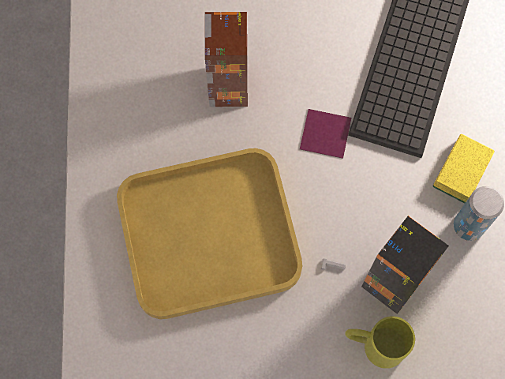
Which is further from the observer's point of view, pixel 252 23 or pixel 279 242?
pixel 252 23

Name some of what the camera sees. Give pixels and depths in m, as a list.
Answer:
- tray [208,233]: 1.613 m
- tile [325,133]: 1.669 m

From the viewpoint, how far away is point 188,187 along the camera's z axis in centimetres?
163.8

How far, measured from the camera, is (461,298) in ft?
5.195

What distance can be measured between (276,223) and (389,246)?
277 millimetres

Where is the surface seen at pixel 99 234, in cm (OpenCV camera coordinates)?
(-25.4, 7.5, 161.5)

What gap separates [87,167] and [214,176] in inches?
8.49

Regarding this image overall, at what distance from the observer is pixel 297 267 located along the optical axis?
1.589m

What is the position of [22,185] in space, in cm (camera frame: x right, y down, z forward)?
(-62.0, -1.2, 263.5)

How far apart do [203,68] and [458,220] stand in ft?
1.679

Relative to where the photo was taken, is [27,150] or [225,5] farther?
[27,150]

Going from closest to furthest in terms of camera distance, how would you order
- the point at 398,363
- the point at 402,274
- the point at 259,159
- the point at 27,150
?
1. the point at 402,274
2. the point at 398,363
3. the point at 259,159
4. the point at 27,150

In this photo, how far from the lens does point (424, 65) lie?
1.697 m

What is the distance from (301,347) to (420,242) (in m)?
0.292

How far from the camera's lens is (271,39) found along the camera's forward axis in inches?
67.99

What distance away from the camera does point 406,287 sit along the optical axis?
141.8cm

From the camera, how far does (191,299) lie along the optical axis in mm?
1579

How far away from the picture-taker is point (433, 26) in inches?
67.74
